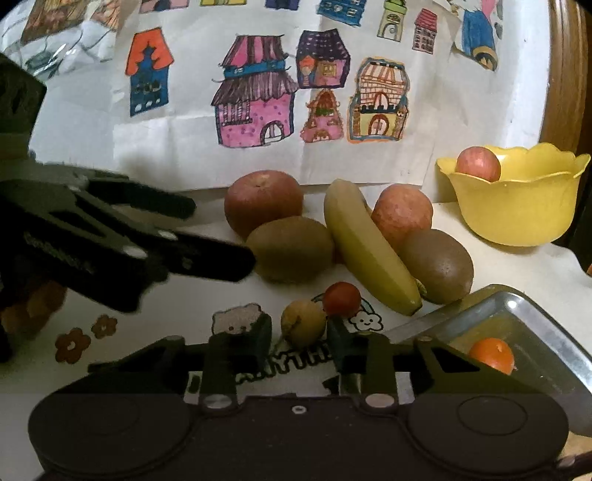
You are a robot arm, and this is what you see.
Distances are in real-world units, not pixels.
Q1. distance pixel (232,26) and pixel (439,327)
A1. 28.8 cm

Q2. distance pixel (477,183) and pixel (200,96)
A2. 28.1 cm

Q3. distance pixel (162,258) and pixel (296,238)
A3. 10.7 cm

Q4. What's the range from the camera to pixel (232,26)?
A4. 17.2 cm

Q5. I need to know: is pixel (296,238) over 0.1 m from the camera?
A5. yes

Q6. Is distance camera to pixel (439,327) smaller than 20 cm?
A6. yes

